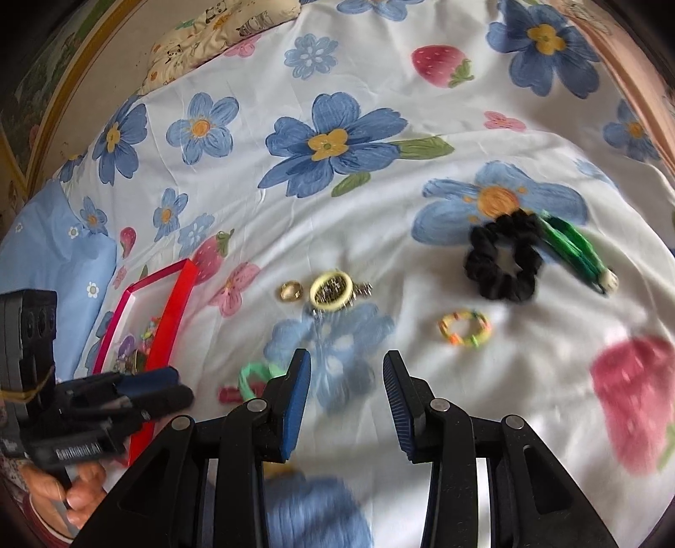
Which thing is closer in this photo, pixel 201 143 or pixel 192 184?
pixel 201 143

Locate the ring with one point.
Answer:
(290, 291)

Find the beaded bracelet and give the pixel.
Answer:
(465, 328)

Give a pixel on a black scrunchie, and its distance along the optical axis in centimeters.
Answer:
(502, 261), 15.7 centimeters

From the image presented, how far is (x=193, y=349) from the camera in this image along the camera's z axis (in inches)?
9.86

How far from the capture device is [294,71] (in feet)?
1.222

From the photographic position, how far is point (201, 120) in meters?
0.411

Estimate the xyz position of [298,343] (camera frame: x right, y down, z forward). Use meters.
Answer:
(-0.036, 0.045, 0.210)

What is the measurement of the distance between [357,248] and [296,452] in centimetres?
18.1

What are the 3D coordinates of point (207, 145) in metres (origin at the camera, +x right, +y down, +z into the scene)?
(-0.290, -0.310, 0.441)

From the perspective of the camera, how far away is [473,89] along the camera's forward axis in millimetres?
331

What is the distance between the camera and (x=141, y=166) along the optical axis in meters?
0.449

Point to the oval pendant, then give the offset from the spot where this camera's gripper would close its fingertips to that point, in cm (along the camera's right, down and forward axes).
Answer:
(332, 290), offset (-0.9, -3.6, 9.5)

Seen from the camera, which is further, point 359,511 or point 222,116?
point 222,116

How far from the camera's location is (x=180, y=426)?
2.44 inches

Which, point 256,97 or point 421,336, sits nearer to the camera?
point 421,336

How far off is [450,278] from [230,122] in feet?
1.705

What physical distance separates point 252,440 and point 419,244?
0.196 m

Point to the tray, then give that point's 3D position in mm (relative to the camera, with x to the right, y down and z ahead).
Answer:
[169,312], at (-214, 29, 270)

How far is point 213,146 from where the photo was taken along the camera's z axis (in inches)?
17.51

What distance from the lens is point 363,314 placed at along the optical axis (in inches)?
7.91

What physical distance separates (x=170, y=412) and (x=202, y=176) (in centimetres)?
52.7

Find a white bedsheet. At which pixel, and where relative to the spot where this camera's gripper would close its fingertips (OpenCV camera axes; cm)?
[380,139], offset (6.1, -28.0, 24.1)
